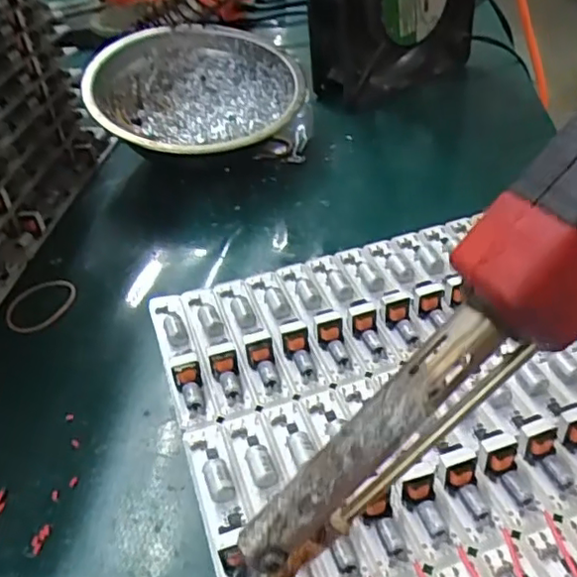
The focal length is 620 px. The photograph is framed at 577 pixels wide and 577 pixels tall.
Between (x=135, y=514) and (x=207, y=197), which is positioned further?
(x=207, y=197)

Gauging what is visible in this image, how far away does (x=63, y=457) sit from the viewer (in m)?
0.228

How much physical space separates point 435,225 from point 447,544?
16.5 cm

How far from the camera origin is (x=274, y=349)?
24.8 centimetres

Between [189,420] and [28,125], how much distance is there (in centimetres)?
23.1

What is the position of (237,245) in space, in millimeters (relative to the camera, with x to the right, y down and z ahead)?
(-26, -22, 319)

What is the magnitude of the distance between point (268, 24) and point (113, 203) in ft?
1.090

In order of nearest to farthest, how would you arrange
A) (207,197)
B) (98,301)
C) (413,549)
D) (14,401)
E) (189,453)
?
(413,549)
(189,453)
(14,401)
(98,301)
(207,197)

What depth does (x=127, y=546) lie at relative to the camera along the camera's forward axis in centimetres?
19.9

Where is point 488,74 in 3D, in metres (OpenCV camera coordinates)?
(0.151, -0.161, 0.466)

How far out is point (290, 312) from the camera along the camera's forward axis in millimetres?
269

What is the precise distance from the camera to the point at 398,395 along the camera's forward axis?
14.5 cm

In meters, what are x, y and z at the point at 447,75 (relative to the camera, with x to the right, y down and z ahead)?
(0.118, -0.157, 0.457)

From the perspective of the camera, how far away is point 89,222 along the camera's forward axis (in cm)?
35.7

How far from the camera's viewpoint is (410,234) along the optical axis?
0.307 meters

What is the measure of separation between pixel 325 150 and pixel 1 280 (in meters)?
0.204

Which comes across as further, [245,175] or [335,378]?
[245,175]

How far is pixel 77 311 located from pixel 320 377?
4.83 inches

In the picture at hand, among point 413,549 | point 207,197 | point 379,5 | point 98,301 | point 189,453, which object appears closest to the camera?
point 413,549

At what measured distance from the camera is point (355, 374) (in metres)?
0.244

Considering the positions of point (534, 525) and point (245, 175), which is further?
point (245, 175)

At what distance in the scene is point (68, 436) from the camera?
235 millimetres

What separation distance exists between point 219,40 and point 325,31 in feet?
0.244
